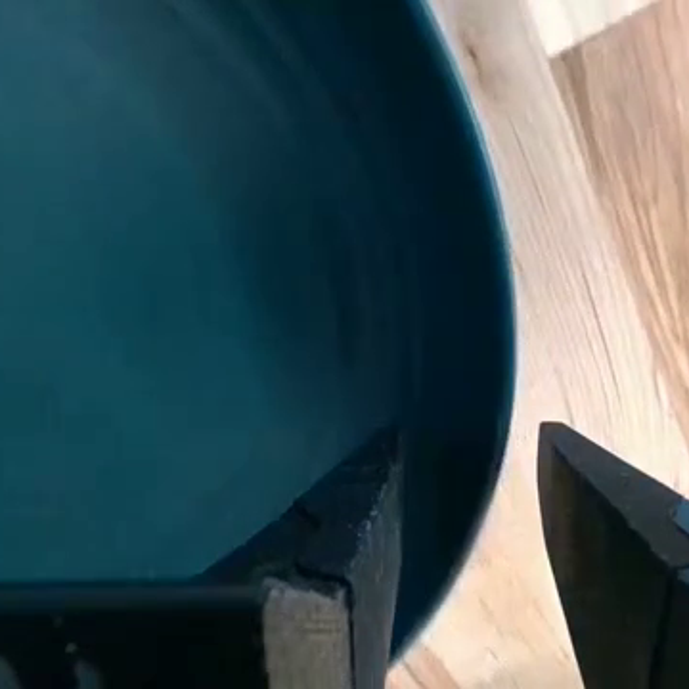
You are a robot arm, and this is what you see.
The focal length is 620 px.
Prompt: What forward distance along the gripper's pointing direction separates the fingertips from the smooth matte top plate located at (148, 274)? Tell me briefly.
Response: 16 millimeters.

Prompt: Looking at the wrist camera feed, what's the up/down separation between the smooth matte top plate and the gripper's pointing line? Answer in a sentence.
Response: Move 28 millimeters up.

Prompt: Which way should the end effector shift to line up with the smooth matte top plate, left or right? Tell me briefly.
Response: left

